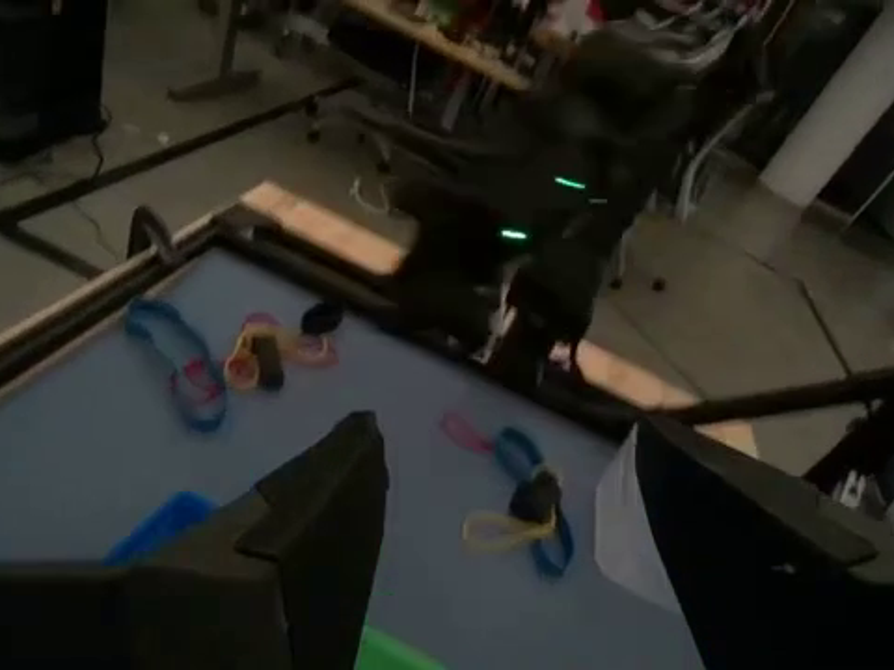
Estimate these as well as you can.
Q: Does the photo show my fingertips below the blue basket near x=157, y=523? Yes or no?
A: No.
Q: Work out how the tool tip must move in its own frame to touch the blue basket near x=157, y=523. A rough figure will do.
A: It's 8 in to the left, 7 in down and 8 in forward in the gripper's frame.
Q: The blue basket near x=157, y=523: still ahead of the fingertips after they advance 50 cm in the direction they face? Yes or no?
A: no
